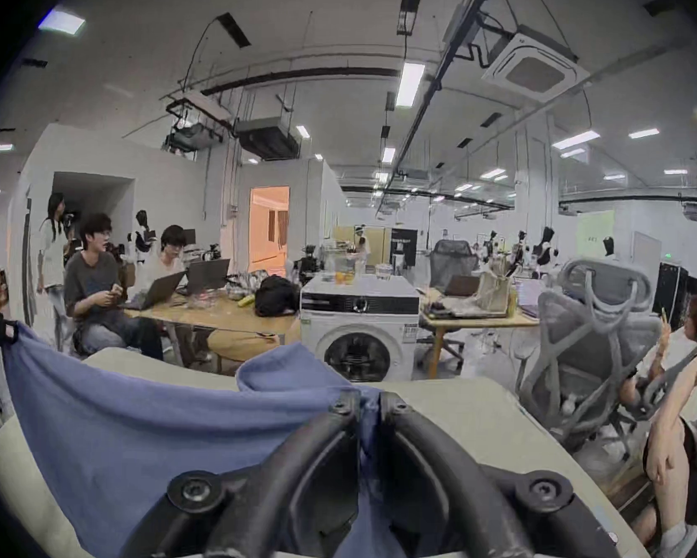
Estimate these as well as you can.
depth at pixel (487, 401)	2.2 ft.
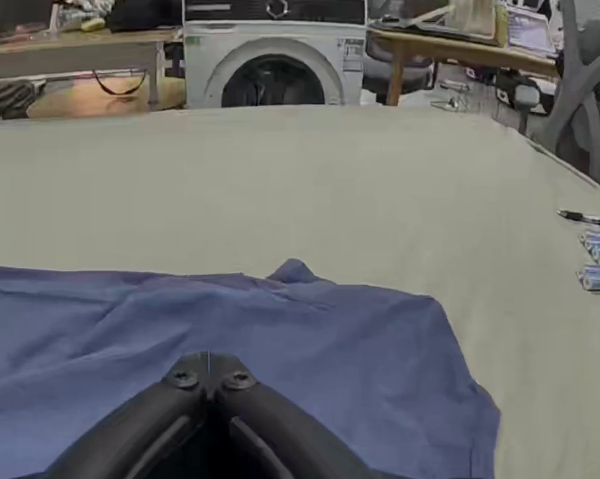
depth at pixel (166, 216)	1.4 ft.
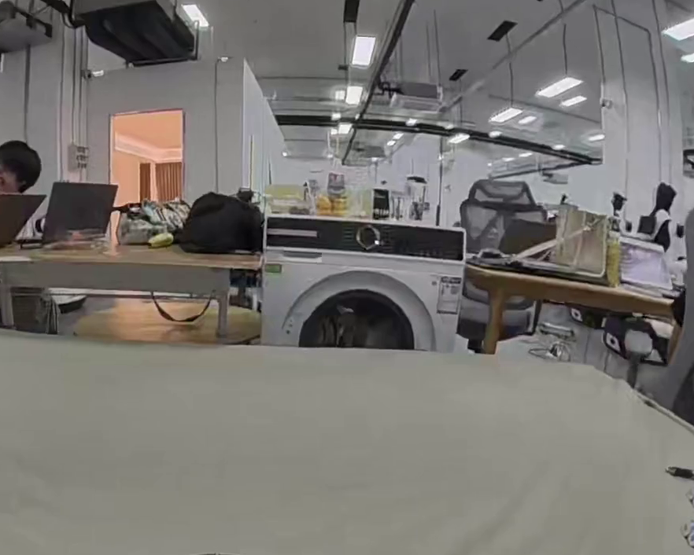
depth at pixel (430, 531)	1.2 ft.
